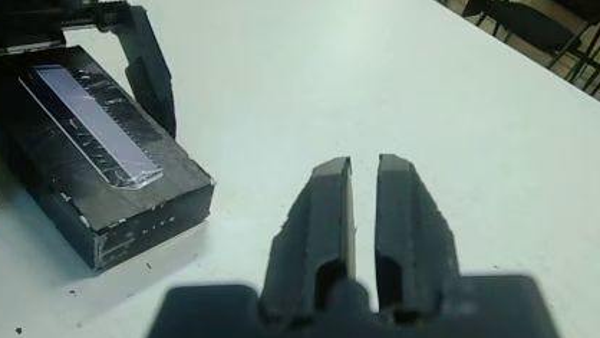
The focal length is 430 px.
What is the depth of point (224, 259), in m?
0.199
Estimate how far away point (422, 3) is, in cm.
61.3
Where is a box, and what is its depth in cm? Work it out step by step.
Location: (119, 187)
Opposite edges: (27, 188), (131, 100)
Size in the image = √((131 − 27)² + (188 − 100)²) = 136 px
Actual size ≈ 6.0 cm
Distance = focal length × actual size ÷ size in the image = 430 × 6.0 ÷ 136 = 19.0 cm
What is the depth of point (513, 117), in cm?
42.9
